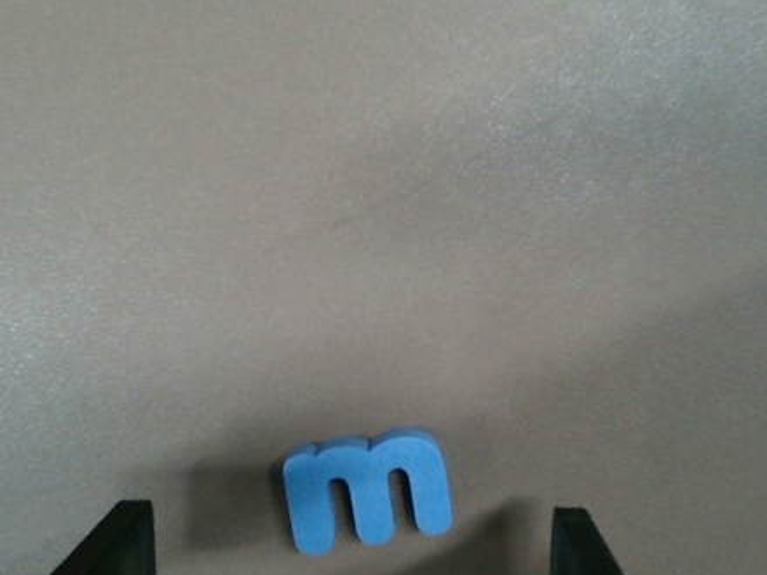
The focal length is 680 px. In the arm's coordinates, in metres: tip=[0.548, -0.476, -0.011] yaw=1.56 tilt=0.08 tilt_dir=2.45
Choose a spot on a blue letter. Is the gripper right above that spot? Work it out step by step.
Blue letter: pixel (352, 460)
Where the gripper would land: (353, 540)
Gap right in the picture ~ 0.001 m
Gap up in the picture ~ 0.023 m
Picture right, in the arm's axes = (cos(yaw), sin(yaw)) = (cos(1.56), sin(1.56)) = (0.011, 1.000)
Picture up, in the arm's axes = (-sin(yaw), cos(yaw)) = (-1.000, 0.011)
Move = gap right * picture right + gap up * picture up = 0.001 * (0.011, 1.000) + 0.023 * (-1.000, 0.011) = (-0.023, 0.001) m
Target = tip + move = (0.548, -0.476) + (-0.023, 0.001) = (0.525, -0.475) m
Length of the move = sqrt((-0.023)**2 + 0.001**2) = 0.023 m
Lined up (within 0.02 m)? 0.023 >= 0.02, so no
